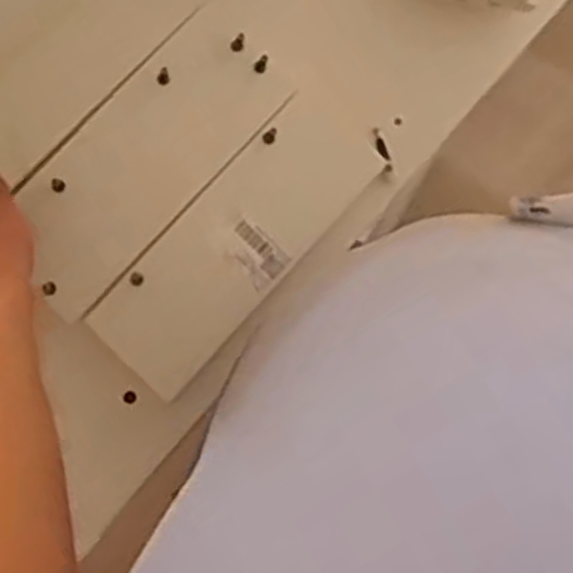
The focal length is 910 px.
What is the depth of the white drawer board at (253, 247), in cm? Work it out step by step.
Edges: (350, 123), (125, 365)
Real span ≈ 23.8 cm
Apparent span = √((350 − 125)² + (365 − 123)²) = 330 px
Depth = focal length × real span / apparent span = 910 × 23.8 / 330 = 65.6 cm
